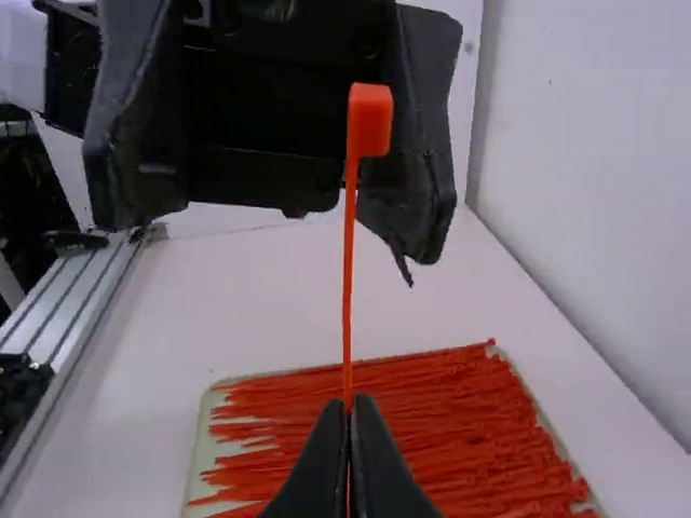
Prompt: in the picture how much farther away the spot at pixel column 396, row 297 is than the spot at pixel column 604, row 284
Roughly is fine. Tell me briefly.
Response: 10 centimetres.

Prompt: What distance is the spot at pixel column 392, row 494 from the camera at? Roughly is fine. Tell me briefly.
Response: Looks like 6 centimetres.

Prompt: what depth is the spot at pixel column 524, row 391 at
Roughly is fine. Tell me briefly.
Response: I'd say 48 centimetres.

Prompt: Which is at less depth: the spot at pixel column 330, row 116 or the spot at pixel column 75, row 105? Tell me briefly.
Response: the spot at pixel column 330, row 116

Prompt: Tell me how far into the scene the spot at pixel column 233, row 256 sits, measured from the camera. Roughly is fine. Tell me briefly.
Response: The depth is 76 centimetres.

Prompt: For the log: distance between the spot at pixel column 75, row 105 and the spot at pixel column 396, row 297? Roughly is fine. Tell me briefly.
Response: Straight line: 51 centimetres.

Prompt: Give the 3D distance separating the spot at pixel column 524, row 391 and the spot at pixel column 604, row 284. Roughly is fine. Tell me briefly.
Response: 19 centimetres

